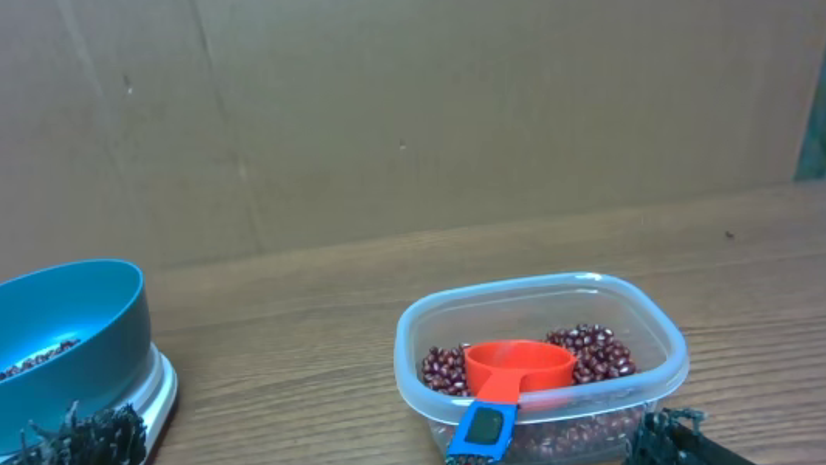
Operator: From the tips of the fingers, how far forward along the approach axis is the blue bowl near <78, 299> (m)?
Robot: 0.29
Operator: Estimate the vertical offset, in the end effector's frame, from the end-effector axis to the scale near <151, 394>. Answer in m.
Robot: down: 0.17
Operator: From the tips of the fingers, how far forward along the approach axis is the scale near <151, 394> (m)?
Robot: 0.22
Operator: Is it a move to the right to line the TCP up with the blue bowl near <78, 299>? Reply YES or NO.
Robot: NO.
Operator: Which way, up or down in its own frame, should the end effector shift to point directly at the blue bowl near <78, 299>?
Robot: down
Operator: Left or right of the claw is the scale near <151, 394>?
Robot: left
